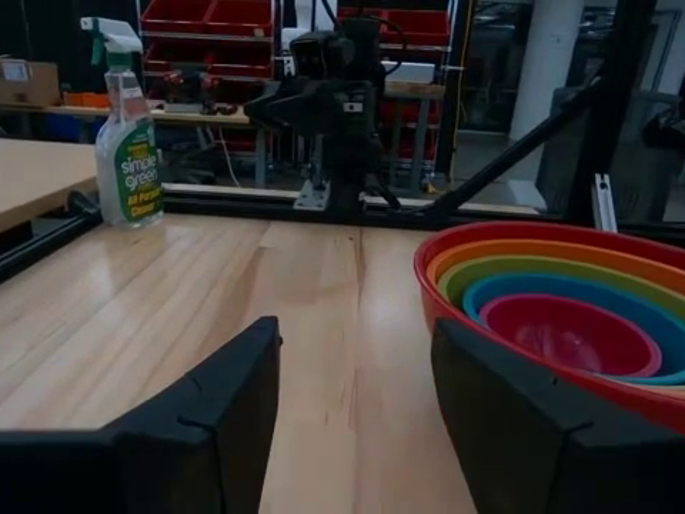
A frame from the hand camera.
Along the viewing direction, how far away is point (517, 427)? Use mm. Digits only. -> 72
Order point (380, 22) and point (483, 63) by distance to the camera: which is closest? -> point (380, 22)
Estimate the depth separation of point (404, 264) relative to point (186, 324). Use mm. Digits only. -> 169
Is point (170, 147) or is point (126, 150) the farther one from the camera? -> point (170, 147)
